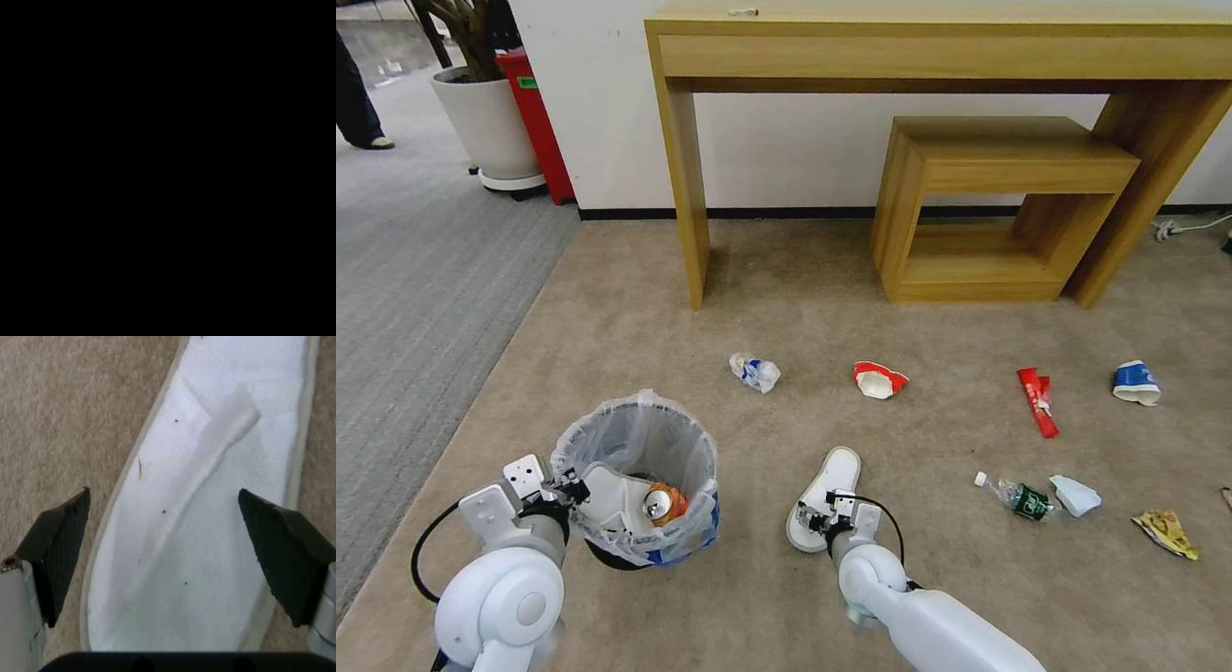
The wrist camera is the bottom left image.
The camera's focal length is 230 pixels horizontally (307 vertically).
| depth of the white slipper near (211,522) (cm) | 13 |
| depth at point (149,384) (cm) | 18 |
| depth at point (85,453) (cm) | 19 |
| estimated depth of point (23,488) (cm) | 20 |
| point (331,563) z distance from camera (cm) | 8 |
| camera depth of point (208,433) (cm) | 14 |
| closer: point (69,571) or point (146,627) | point (69,571) |
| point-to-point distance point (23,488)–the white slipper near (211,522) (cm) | 17 |
